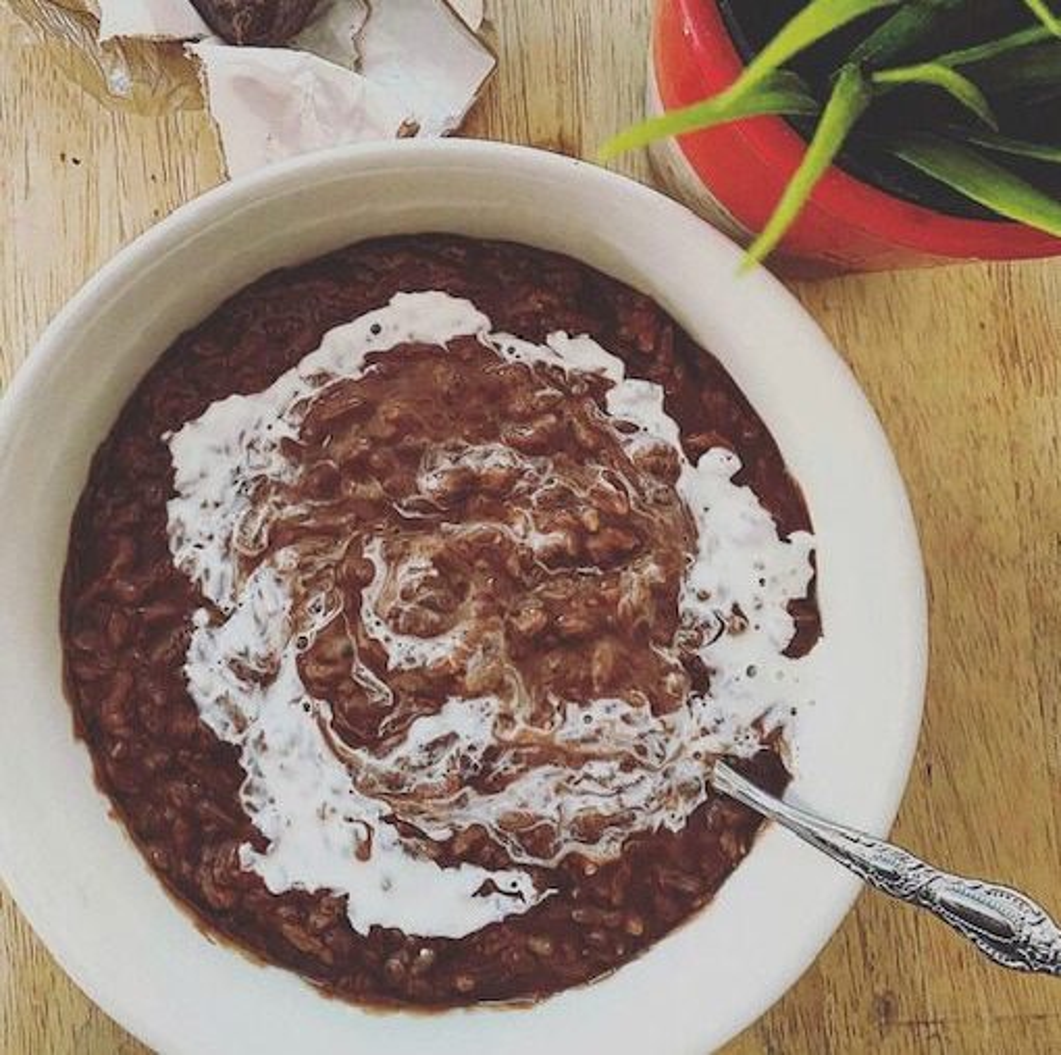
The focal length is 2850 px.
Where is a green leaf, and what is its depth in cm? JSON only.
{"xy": [720, 113], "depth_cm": 46.0}
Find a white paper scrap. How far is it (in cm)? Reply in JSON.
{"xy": [290, 105], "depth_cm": 58.1}
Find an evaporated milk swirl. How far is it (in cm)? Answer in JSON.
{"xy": [469, 610], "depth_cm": 54.6}
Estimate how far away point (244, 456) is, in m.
0.553
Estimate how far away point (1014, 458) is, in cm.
59.4
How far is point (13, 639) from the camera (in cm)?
55.0
